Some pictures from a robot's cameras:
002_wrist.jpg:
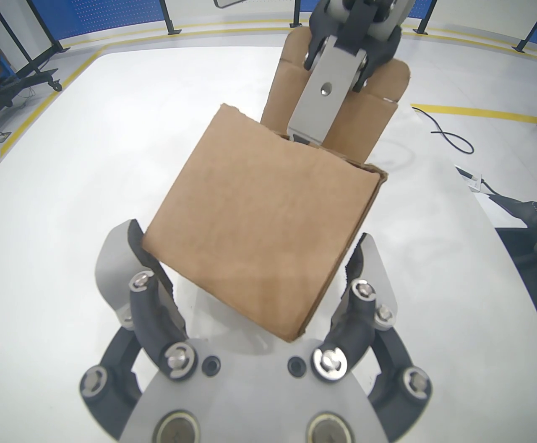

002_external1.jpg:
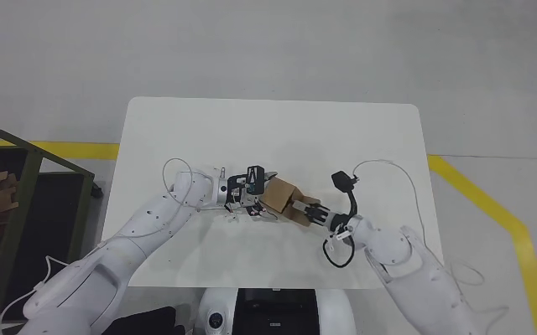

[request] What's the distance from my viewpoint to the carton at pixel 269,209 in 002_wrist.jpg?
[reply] 95 millimeters
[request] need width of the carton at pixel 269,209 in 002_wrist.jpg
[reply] 89 millimeters
